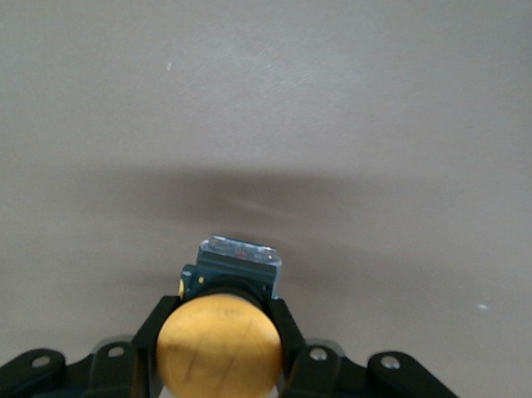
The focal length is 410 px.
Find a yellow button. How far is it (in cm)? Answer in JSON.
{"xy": [219, 344], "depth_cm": 12.0}
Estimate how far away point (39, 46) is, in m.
0.224
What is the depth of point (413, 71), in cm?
22.3
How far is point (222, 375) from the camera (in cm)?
12.0
